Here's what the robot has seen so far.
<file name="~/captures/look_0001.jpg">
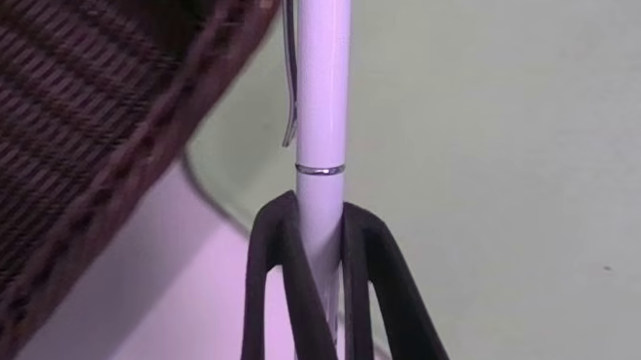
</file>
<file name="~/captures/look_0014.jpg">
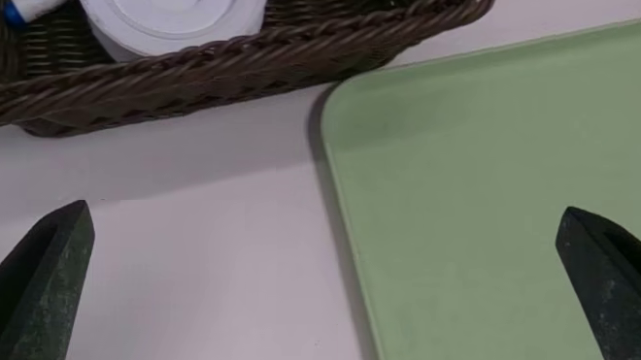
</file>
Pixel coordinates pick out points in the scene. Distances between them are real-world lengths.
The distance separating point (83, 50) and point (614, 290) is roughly 356 mm.
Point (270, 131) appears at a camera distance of 383 mm.
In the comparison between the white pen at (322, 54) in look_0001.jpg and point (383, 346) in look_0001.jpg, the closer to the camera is the white pen at (322, 54) in look_0001.jpg.
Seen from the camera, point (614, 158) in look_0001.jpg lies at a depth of 272 mm.
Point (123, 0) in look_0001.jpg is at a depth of 286 mm.
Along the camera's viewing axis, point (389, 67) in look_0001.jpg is 283 mm out.
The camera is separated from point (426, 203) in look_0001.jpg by 279 mm.
